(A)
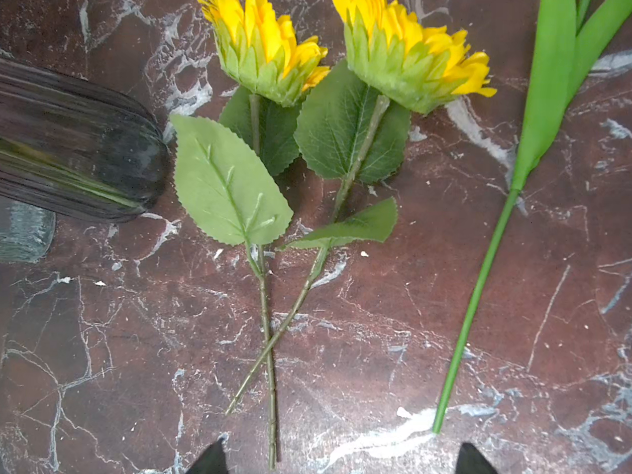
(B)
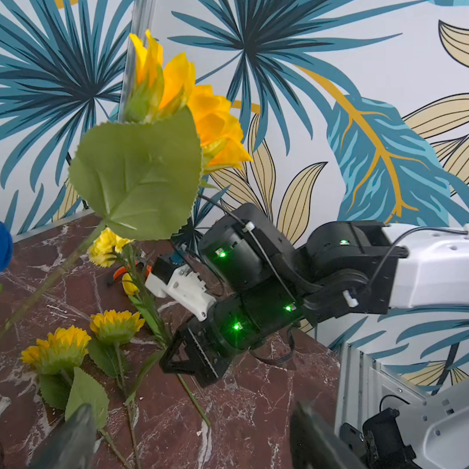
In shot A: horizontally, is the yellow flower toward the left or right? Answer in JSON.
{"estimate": "right"}
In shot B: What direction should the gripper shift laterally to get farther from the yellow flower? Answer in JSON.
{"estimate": "right"}
